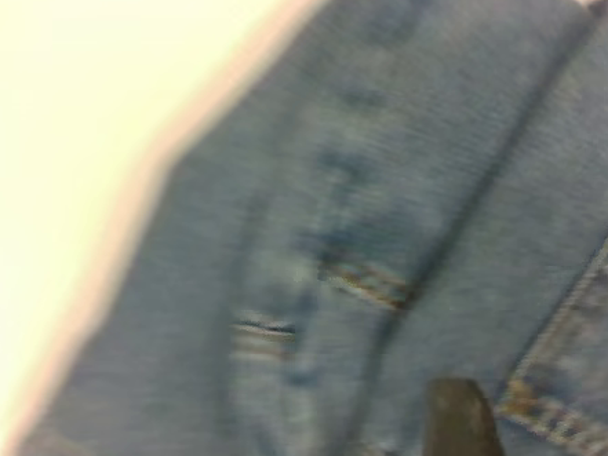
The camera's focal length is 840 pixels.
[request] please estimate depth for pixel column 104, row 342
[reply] The distance between the lens and pixel column 104, row 342 is 32.0 cm.
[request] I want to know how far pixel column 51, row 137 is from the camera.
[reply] The depth of pixel column 51, row 137 is 31.3 cm.
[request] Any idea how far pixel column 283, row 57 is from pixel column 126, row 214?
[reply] Straight-line distance, pixel column 283, row 57 to pixel column 126, row 214: 8.3 cm.
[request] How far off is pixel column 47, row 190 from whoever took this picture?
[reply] In this image, the depth of pixel column 47, row 190 is roughly 31.7 cm.
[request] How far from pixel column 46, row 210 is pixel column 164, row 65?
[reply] The actual distance between pixel column 164, row 65 and pixel column 46, row 210 is close to 7.0 cm.
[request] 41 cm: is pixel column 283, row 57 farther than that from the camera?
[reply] no
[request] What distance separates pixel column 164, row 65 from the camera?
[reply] Pixel column 164, row 65 sits 31.1 cm from the camera.
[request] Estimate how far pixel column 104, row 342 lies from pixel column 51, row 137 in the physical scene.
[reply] Taking depth into account, pixel column 51, row 137 and pixel column 104, row 342 are 7.9 cm apart.
